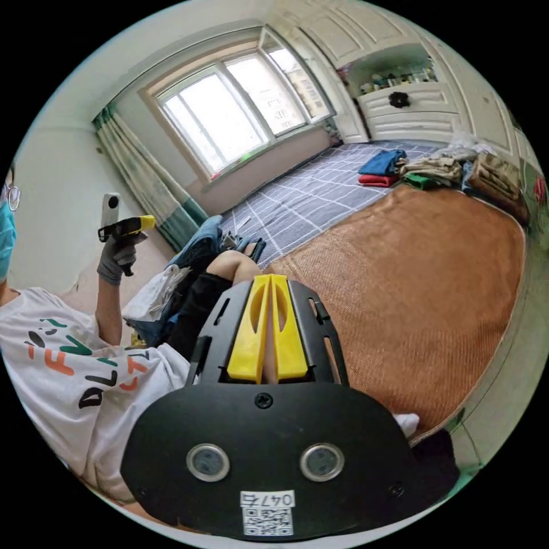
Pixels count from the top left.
Question: quick q: the surface at column 257, row 174 farther from cam than the surface at column 335, row 265?
[A] No
[B] Yes
Answer: [B]

Question: Between the surface at column 335, row 265 and the surface at column 257, row 174, what's the distance?
[A] 335 cm
[B] 188 cm
Answer: [B]

Question: Could you estimate how far the surface at column 331, row 140 is from the camera?
[A] 103 cm
[B] 63 cm
[C] 169 cm
Answer: [C]

Question: Tell me how far into the scene the surface at column 146, row 263 sits, measured from the camera.
[A] 114 cm
[B] 80 cm
[C] 56 cm
Answer: [A]

Question: Looking at this photo, what's the depth of the surface at column 176, row 206?
[A] 93 cm
[B] 139 cm
Answer: [B]

